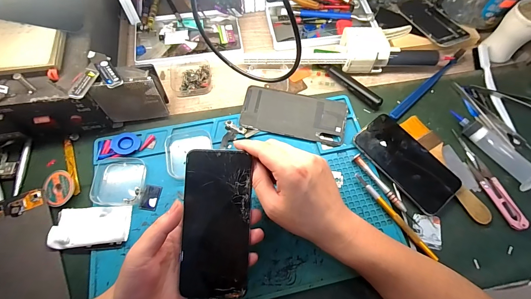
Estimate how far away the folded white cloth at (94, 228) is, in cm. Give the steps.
Edge pixels: (49, 230), (130, 224)
Actual span across the view ≈ 9.9 cm
Apparent span = √((130 - 49)² + (230 - 224)²) = 81 px
Focal length ≈ 280 px
Distance from the camera = focal length · actual span / apparent span = 280 · 9.9 / 81 = 34.2 cm
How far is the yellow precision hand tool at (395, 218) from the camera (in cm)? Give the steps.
Edge pixels: (355, 173), (435, 260)
Actual span across the view ≈ 15.0 cm
Apparent span = √((435 - 355)² + (260 - 173)²) = 118 px
Distance from the camera = focal length · actual span / apparent span = 280 · 15.0 / 118 = 35.6 cm
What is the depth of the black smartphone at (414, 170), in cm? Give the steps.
Edge pixels: (368, 124), (448, 201)
Actual span across the view ≈ 15.3 cm
Apparent span = √((448 - 368)² + (201 - 124)²) = 111 px
Distance from the camera = focal length · actual span / apparent span = 280 · 15.3 / 111 = 38.6 cm
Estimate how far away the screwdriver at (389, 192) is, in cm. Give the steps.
Edge pixels: (354, 155), (414, 223)
Actual span across the view ≈ 12.0 cm
Apparent span = √((414 - 354)² + (223 - 155)²) = 91 px
Distance from the camera = focal length · actual span / apparent span = 280 · 12.0 / 91 = 36.9 cm
